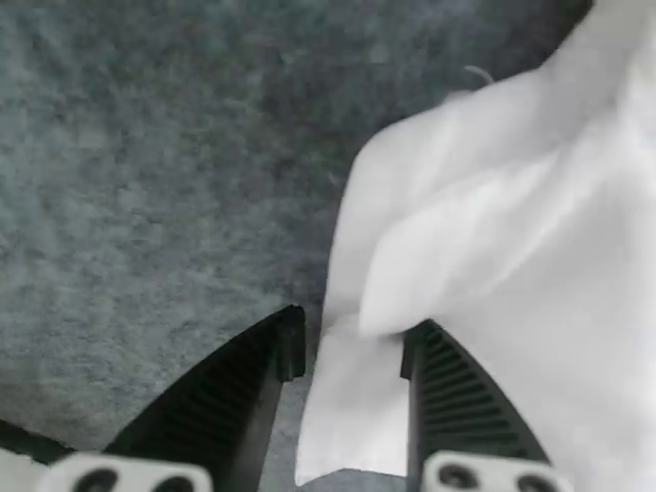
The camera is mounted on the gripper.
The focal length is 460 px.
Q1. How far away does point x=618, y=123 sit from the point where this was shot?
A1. About 0.089 m

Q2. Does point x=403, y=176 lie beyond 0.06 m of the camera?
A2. Yes

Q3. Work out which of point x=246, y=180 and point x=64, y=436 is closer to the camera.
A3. Point x=246, y=180

